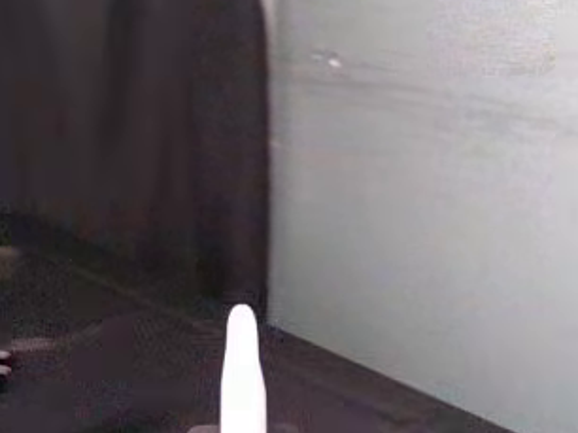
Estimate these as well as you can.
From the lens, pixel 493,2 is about 0.760 m away.
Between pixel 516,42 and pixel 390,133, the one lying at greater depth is pixel 390,133.
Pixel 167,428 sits 0.488 m from the camera.
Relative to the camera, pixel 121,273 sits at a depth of 0.724 m.
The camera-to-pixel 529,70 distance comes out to 0.755 m.
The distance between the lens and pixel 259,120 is 0.929 m.
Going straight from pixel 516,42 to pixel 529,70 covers 0.031 m.
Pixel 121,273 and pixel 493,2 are 0.457 m apart.
